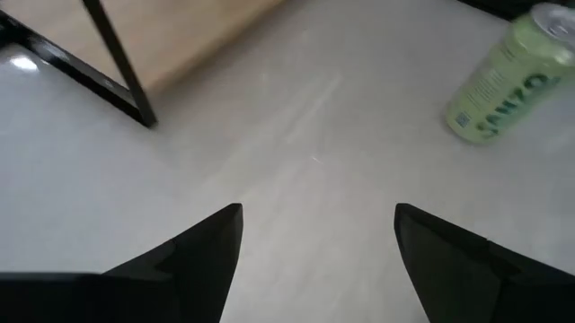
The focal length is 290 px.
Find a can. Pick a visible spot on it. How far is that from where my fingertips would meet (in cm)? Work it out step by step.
Where the fingertips would meet: pixel (317, 214), depth ≈ 11.0 cm
Can: pixel (527, 63), depth ≈ 22.7 cm
Ahead = object depth - fingertip depth = 22.7 - 11.0 = 11.7 cm
Right of the fingertips ≈ 17.8 cm
Down from the fingertips ≈ -9.9 cm
Total distance = √(ahead² + right² + down²) = √(11.7² + 17.8² + (-9.9)²) = 23.5 cm
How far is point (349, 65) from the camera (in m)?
0.359
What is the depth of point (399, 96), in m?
0.341
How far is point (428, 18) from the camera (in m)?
0.437
